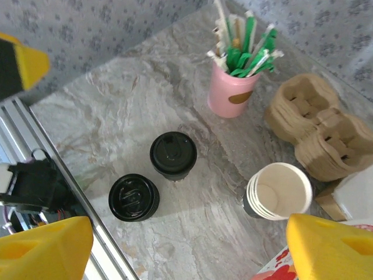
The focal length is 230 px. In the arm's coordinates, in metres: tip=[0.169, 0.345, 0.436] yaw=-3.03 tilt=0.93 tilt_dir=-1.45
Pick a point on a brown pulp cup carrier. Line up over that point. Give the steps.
Brown pulp cup carrier: pixel (317, 131)
Going straight down, the gripper lands at: (193, 253)
Gap right in the picture ≈ 0.237 m
Gap up in the picture ≈ 0.196 m
Picture right, in the arm's axes = (cos(yaw), sin(yaw)) = (cos(-3.03), sin(-3.03)) = (-0.994, -0.111)
Picture up, in the arm's axes = (-sin(yaw), cos(yaw)) = (0.111, -0.994)
Move = gap right × picture right + gap up × picture up = 0.237 × (-0.994, -0.111) + 0.196 × (0.111, -0.994) = (-0.214, -0.221) m
Goal = tip + move = (0.169, 0.345) + (-0.214, -0.221) = (-0.045, 0.124) m
Length of the move = √((-0.214)² + (-0.221)²) = 0.308 m
Lined up already (within 0.02 m)? 0.308 ≥ 0.02, so no
